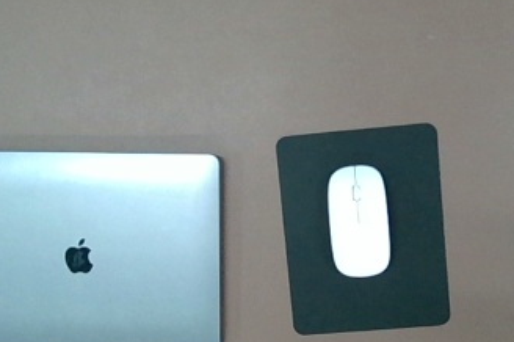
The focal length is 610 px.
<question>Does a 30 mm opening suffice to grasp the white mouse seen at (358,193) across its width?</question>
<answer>no</answer>
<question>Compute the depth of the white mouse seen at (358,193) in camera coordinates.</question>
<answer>606 mm</answer>
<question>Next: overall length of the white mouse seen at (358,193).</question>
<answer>112 mm</answer>
